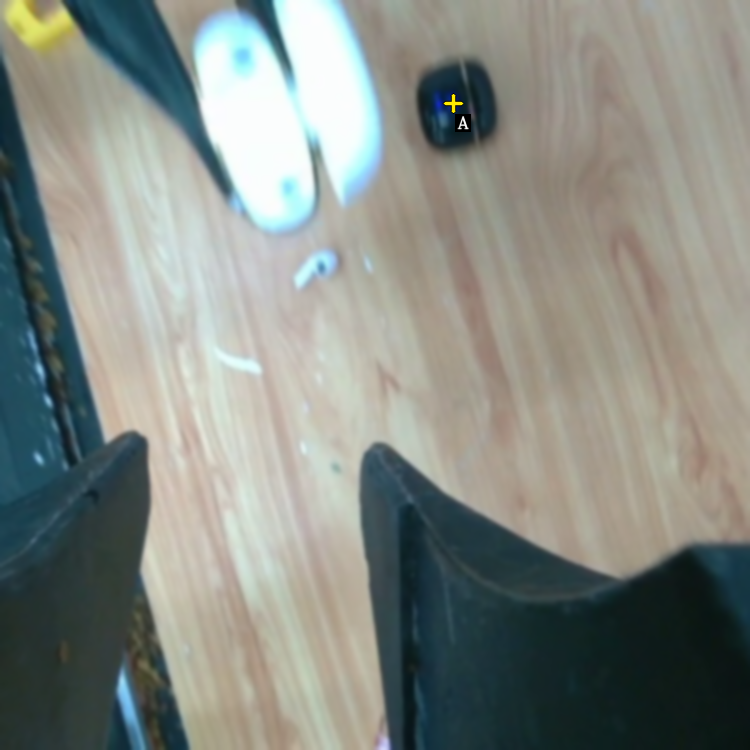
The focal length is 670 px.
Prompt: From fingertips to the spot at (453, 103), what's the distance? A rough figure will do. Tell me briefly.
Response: Estimated at 32 cm.

